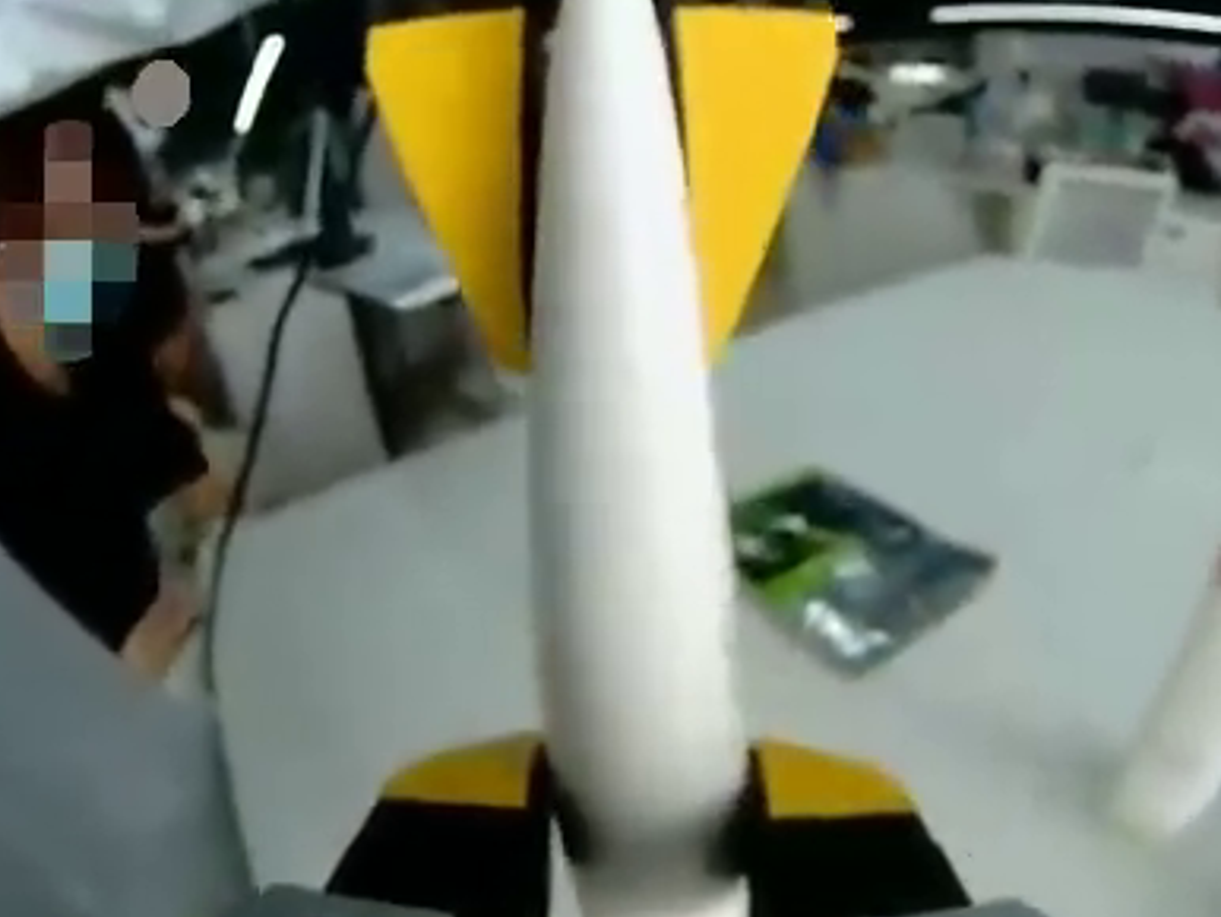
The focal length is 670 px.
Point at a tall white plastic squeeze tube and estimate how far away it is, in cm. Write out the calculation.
Pixel: (646, 741)
Edges: (533, 460), (713, 445)
Apparent size = √((713 − 533)² + (460 − 445)²) = 181 px
True size ≈ 2.2 cm
Depth = focal length × true size ÷ apparent size = 670 × 2.2 ÷ 181 = 8.1 cm
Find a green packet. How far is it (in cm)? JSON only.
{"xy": [855, 577], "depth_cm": 33.7}
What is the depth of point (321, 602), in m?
0.366
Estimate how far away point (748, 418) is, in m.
0.533
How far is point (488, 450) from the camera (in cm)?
53.6
